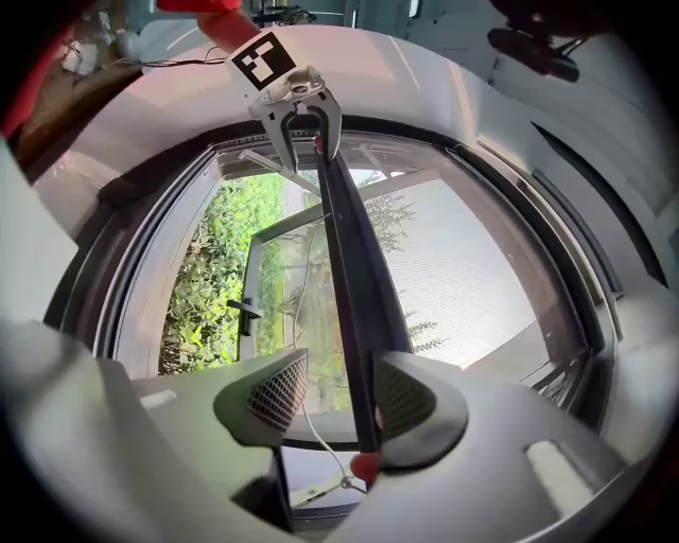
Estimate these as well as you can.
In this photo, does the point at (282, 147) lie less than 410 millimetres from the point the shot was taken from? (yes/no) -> yes
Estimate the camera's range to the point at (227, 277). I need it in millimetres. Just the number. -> 559
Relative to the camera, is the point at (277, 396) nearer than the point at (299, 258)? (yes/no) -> yes
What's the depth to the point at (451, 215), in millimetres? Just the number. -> 408
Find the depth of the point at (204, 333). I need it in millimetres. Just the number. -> 392
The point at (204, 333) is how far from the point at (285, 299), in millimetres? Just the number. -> 283
